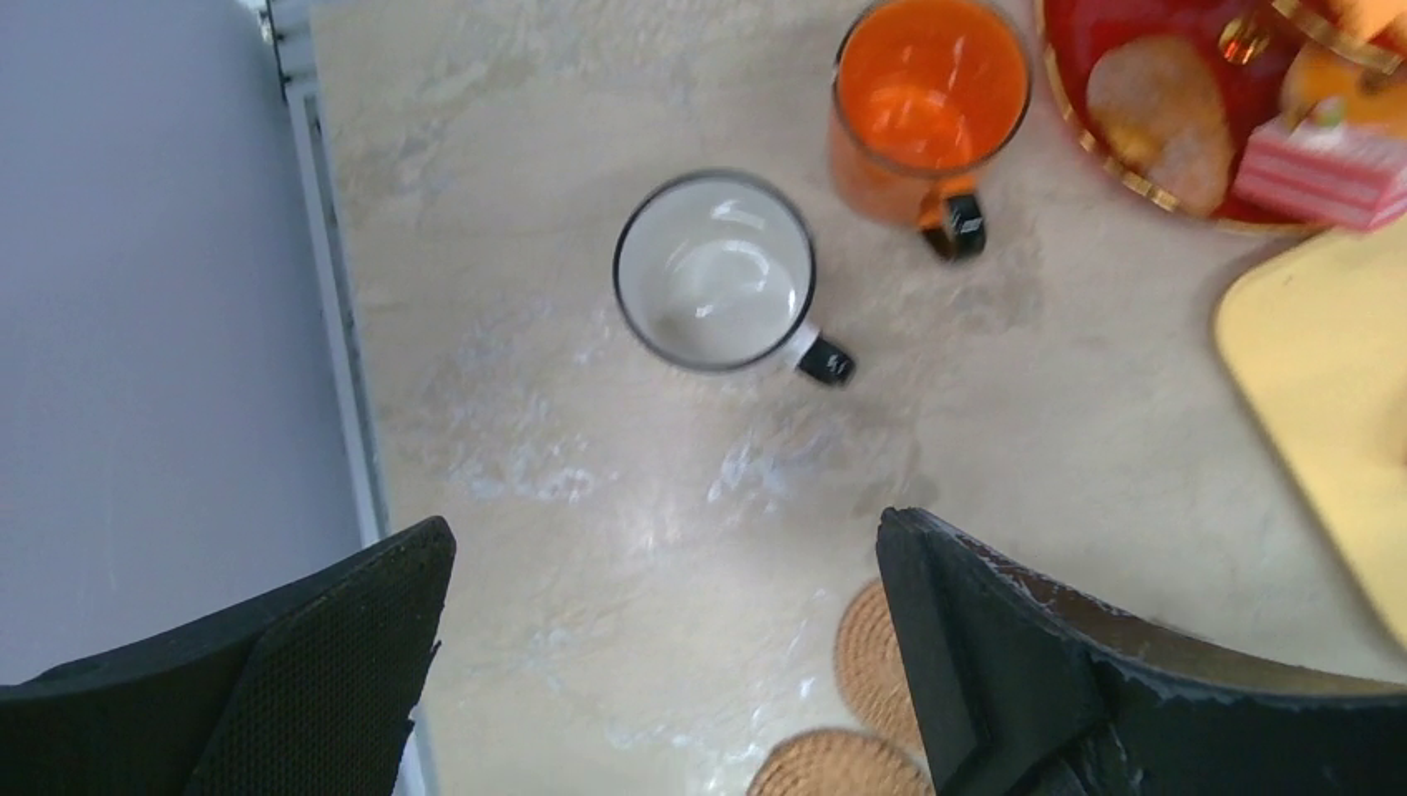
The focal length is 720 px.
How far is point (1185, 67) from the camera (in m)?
0.359
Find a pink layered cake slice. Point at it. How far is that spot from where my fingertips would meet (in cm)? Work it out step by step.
Where the fingertips would meet: at (676, 525), depth ≈ 14.8 cm
Pink layered cake slice: at (1321, 173), depth ≈ 33.4 cm
Ahead = object depth - fingertip depth = 33.4 - 14.8 = 18.6 cm
Right of the fingertips ≈ 29.5 cm
Down from the fingertips ≈ -13.5 cm
Total distance = √(ahead² + right² + down²) = √(18.6² + 29.5² + (-13.5)²) = 37.4 cm
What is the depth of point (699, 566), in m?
0.396
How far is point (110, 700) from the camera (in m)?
0.061
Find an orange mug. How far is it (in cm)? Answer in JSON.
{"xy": [929, 87], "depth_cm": 37.8}
